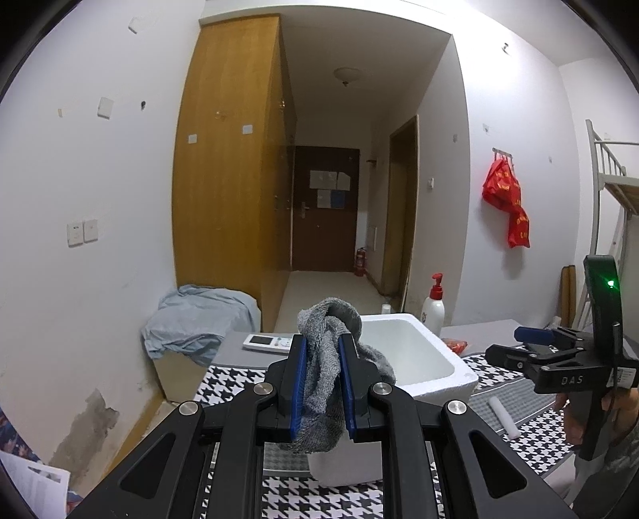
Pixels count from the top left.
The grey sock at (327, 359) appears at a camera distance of 97 mm.
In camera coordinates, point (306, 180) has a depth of 3727 mm.
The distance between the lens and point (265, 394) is 68 mm.
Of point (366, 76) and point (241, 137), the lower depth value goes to point (241, 137).
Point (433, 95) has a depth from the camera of 1478 mm.
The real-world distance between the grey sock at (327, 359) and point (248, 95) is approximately 1606 mm.
